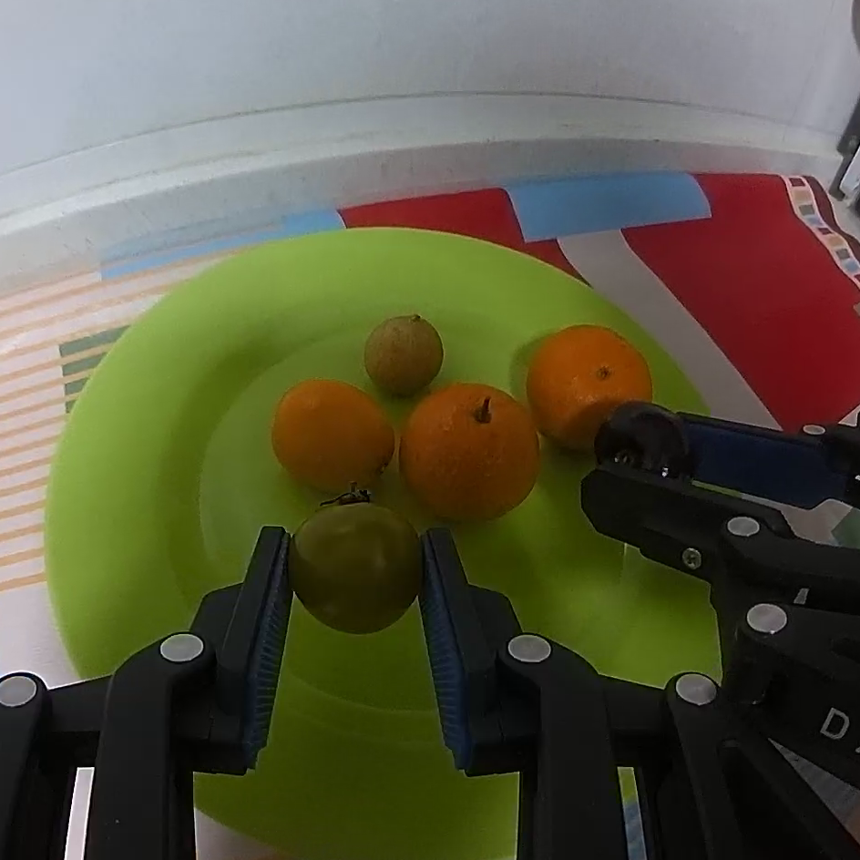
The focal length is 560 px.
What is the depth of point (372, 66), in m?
0.208
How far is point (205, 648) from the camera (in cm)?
7.7
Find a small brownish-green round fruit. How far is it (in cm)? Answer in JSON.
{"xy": [403, 353], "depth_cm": 17.6}
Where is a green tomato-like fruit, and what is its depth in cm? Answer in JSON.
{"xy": [353, 568], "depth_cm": 10.5}
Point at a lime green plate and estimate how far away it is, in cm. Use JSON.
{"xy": [143, 512], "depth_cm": 15.0}
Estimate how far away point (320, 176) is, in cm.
22.6
